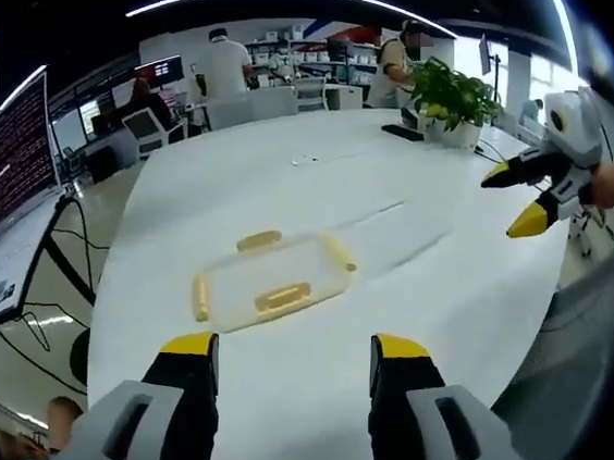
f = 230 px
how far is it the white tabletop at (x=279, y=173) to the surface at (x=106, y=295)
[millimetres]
roughly 434 mm
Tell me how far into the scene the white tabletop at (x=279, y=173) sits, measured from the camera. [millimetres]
roughly 513 mm
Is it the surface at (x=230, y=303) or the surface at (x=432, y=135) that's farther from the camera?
the surface at (x=432, y=135)
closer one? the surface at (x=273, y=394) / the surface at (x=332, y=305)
the surface at (x=273, y=394)
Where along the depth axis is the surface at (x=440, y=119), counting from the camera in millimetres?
roughly 632 mm
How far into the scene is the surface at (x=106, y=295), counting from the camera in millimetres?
roughly 248 mm
